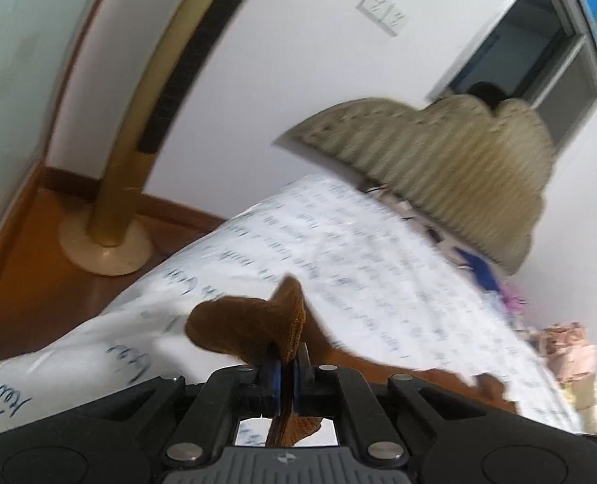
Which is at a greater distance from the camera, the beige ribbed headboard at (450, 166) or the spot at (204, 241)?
The beige ribbed headboard at (450, 166)
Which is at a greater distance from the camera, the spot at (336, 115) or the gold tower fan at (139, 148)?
The spot at (336, 115)
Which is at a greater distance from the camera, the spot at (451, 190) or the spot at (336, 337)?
The spot at (451, 190)
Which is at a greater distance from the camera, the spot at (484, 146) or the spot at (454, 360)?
The spot at (484, 146)
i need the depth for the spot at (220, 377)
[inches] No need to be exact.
3 in
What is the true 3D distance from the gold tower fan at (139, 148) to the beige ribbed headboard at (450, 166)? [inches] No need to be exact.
47 in
